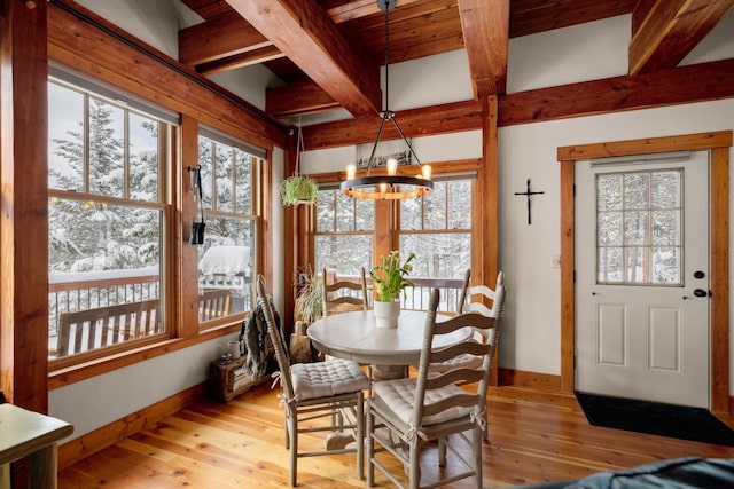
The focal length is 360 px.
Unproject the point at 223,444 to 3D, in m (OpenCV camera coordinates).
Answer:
(-0.95, 1.32, 2.35)

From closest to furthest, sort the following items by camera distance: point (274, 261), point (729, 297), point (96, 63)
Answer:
point (96, 63) → point (729, 297) → point (274, 261)

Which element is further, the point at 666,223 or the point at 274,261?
the point at 274,261

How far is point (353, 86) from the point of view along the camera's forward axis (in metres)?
3.09

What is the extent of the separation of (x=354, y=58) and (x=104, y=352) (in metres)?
2.94

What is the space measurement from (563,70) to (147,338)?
4.13m

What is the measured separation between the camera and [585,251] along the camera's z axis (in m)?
3.16

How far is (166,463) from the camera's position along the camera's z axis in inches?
84.7

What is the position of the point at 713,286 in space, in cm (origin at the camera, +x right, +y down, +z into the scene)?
(271, 33, 279)

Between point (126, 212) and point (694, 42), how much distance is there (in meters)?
4.18

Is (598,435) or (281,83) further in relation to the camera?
(281,83)

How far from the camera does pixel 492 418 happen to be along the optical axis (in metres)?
2.71

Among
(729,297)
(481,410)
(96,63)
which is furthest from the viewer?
(729,297)

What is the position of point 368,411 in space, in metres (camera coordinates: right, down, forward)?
(0.01, 0.90, 1.93)

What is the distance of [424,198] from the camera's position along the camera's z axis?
374cm

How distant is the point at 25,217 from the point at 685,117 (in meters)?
4.49

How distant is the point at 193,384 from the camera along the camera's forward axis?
9.73 feet

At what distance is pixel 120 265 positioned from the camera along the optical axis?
98.7 inches

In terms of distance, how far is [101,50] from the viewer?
7.42ft

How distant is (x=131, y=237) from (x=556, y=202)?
3.48 meters

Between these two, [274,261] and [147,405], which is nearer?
[147,405]

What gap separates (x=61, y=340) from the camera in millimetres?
2170

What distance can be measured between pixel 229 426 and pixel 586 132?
12.3ft
